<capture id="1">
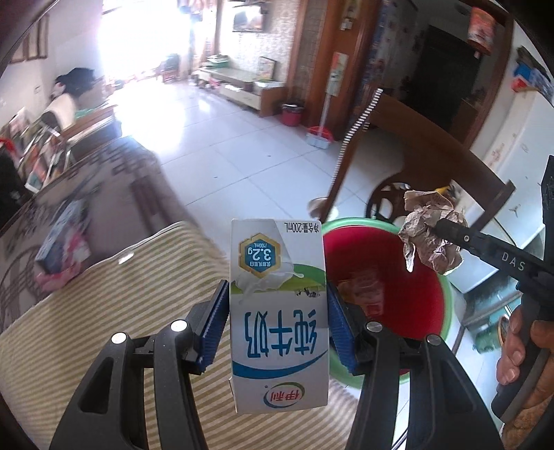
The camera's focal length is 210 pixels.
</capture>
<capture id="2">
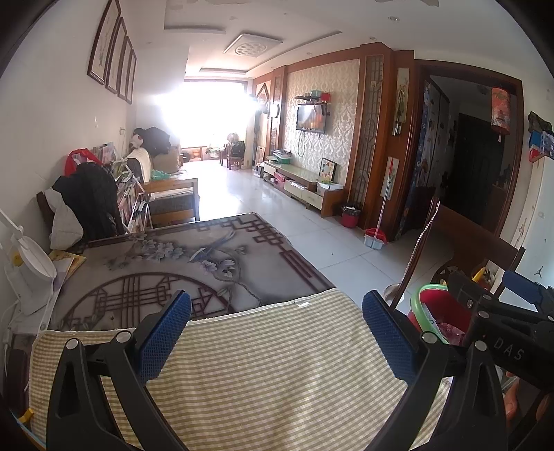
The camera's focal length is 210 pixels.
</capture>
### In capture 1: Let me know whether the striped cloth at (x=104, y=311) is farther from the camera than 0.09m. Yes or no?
Yes

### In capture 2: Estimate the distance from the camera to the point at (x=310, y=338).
Roughly 0.35m from the viewpoint.

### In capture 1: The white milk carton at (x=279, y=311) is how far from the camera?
About 0.10m.

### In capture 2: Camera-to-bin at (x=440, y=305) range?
Close to 0.42m.

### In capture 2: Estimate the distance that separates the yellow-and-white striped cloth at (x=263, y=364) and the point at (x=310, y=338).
Close to 0.10m.

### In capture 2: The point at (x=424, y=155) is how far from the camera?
About 1.98m from the camera.

